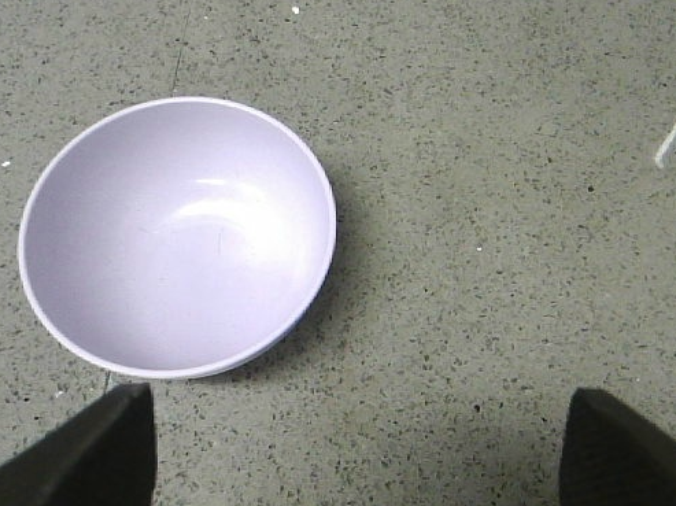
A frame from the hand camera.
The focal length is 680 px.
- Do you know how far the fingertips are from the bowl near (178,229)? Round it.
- about 24 cm
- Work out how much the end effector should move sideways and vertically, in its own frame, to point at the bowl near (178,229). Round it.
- left by 9 cm, then down by 3 cm
